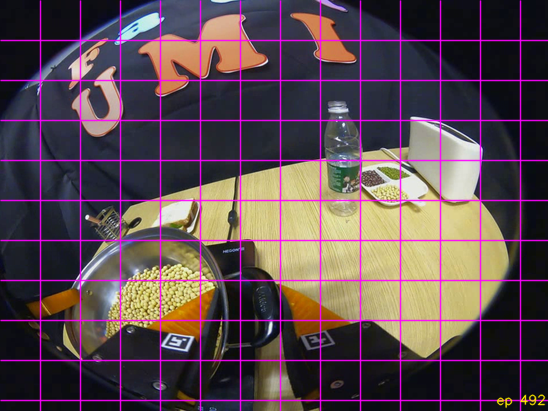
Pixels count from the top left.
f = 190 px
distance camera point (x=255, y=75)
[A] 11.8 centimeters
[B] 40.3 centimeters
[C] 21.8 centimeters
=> B
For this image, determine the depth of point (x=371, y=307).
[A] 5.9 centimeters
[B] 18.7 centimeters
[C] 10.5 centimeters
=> B
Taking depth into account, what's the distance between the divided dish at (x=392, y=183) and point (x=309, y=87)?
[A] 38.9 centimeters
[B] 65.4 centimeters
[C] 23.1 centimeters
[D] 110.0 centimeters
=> A
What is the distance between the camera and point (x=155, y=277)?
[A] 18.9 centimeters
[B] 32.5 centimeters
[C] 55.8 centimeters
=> A
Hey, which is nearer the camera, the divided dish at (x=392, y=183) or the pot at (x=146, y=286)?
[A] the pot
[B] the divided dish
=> A
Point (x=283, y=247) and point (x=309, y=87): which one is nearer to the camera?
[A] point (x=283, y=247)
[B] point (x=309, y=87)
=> A
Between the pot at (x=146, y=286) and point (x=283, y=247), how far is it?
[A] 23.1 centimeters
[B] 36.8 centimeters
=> A
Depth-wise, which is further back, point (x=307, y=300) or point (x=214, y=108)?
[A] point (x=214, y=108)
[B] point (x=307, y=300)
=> A
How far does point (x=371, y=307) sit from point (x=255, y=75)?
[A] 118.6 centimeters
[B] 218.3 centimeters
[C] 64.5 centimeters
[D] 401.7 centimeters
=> C
